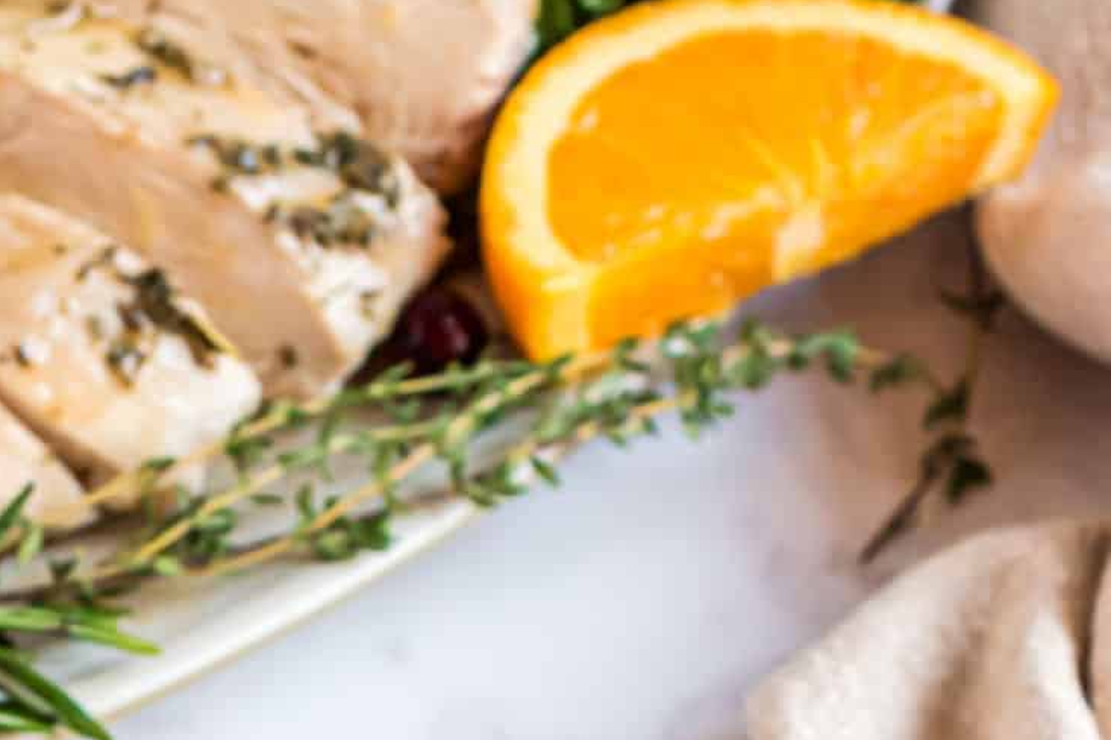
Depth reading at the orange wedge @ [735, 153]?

61.1 centimetres

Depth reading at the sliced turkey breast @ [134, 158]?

57.9 centimetres

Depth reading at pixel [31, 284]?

56.4 centimetres

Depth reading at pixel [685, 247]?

60.6 centimetres

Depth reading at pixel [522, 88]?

60.7 centimetres

